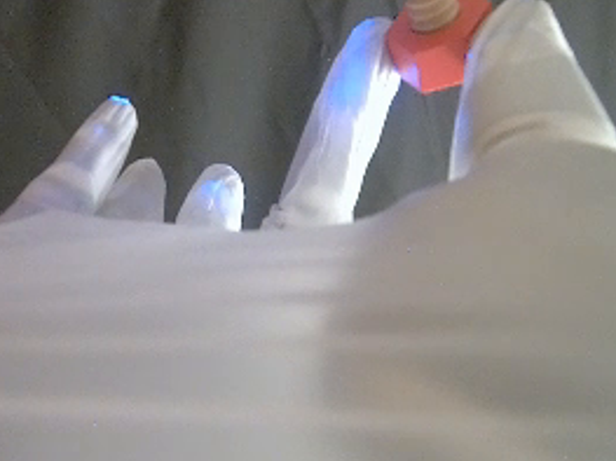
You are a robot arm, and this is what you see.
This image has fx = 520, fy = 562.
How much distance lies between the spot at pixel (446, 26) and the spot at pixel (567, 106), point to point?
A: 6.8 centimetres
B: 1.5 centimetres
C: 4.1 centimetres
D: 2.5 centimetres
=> C: 4.1 centimetres
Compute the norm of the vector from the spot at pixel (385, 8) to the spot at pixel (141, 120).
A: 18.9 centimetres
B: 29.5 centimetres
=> B: 29.5 centimetres
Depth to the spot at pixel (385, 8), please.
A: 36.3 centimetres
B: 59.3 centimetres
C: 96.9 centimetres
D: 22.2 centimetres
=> B: 59.3 centimetres
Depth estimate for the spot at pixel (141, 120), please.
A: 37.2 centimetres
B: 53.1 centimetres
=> B: 53.1 centimetres
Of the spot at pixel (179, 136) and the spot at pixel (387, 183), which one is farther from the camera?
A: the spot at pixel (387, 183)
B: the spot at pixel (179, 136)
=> A: the spot at pixel (387, 183)
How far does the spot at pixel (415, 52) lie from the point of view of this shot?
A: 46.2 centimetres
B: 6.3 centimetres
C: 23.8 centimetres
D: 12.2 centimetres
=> D: 12.2 centimetres
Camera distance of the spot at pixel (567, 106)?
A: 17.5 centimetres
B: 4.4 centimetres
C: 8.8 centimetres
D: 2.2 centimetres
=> C: 8.8 centimetres
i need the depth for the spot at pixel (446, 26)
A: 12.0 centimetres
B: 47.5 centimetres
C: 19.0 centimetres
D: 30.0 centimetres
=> A: 12.0 centimetres
